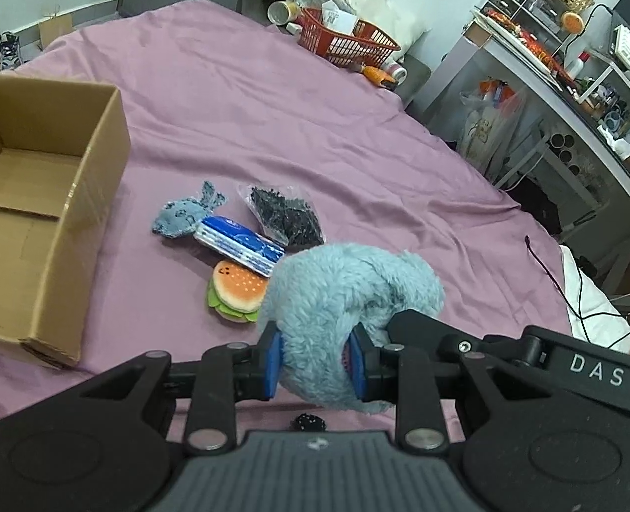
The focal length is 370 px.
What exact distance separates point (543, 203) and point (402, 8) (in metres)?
0.74

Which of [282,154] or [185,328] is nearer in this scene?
[185,328]

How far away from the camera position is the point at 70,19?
1.00m

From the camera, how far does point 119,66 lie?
0.41 metres

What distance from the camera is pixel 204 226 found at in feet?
0.95

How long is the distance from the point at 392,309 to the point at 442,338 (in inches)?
0.94

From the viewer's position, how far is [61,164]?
27.8 centimetres

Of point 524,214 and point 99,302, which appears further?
point 524,214

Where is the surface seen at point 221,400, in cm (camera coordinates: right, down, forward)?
(-2.0, 3.1, 7.5)

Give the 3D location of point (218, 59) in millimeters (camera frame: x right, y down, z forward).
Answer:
(-149, -300, 498)

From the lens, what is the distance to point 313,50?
0.65 m

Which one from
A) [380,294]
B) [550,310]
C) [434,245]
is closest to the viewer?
[380,294]

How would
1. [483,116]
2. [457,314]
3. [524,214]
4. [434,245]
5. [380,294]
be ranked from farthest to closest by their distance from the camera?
[483,116]
[524,214]
[434,245]
[457,314]
[380,294]

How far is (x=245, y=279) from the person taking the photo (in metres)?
0.29

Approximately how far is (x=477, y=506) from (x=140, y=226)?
1.087ft

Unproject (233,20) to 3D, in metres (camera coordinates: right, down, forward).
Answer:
(-0.156, -0.446, 0.589)

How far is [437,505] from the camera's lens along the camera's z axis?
0.04 meters

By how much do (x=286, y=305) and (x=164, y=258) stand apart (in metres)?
0.20

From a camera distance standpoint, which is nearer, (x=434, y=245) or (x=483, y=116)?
(x=434, y=245)

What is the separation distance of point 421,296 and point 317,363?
0.05 metres

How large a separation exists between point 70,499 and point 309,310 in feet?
0.34

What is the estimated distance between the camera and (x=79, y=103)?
0.23 metres

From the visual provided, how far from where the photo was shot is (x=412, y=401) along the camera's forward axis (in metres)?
0.07
